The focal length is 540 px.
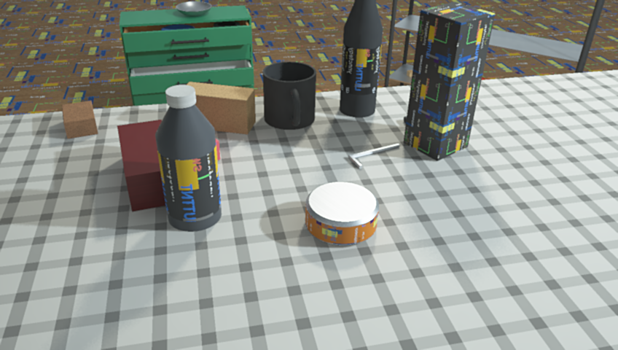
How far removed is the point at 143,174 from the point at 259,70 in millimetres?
2320

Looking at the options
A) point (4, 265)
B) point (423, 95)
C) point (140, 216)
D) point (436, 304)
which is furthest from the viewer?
point (423, 95)

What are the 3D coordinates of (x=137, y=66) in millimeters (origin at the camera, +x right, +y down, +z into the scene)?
(-695, -438, 2205)

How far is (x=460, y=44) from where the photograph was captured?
68.3 cm

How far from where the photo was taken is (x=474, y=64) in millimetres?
724

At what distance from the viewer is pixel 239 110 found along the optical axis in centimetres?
80.9

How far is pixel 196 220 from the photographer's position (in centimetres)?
62.4

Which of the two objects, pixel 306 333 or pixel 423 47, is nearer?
pixel 306 333

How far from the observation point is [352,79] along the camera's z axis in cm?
85.1

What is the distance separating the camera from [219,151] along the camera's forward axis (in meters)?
0.759

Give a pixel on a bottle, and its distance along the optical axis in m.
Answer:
(188, 163), 0.582 m

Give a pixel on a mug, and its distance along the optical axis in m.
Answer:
(289, 95), 0.813 m

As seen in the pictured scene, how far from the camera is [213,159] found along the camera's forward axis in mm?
604

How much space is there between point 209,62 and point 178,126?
1788 mm

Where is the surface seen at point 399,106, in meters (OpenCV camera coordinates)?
(0.153, -0.115, 0.921)

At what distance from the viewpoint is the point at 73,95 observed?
2591 millimetres

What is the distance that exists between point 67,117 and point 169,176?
12.03 inches

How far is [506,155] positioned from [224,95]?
1.389 feet

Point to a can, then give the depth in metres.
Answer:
(341, 214), 0.608 metres

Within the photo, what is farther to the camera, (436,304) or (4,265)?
(4,265)

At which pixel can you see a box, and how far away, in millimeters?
[227,106], 810 millimeters
